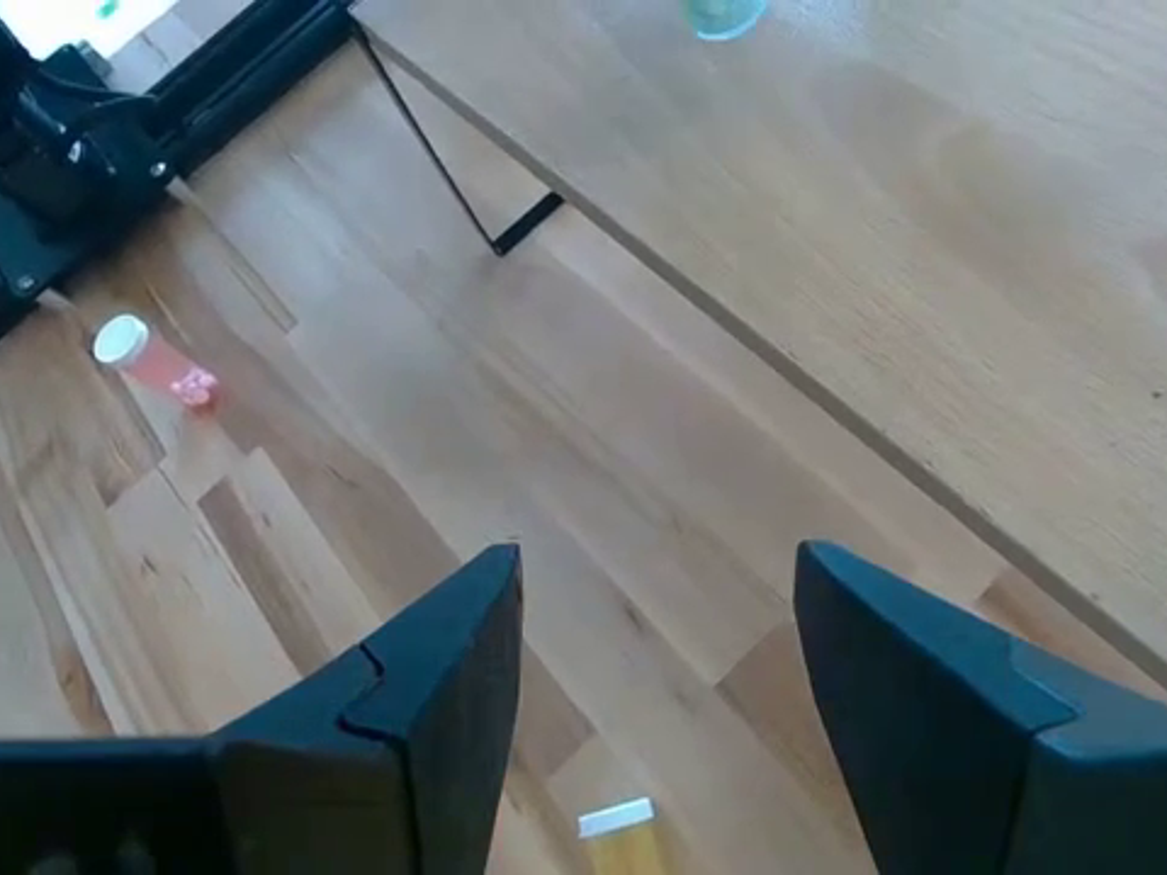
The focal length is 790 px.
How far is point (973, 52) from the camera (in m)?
0.206
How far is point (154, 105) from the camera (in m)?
0.515
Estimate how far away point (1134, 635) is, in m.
0.144
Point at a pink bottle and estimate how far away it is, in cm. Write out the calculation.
Pixel: (130, 348)
Edge pixels: (98, 330), (216, 388)
Size in the image = sqrt((216 - 98)^2 + (388 - 330)^2) = 131 px
Actual size ≈ 6.5 cm
Depth = focal length * actual size / size in the image = 790 * 6.5 / 131 = 39.2 cm
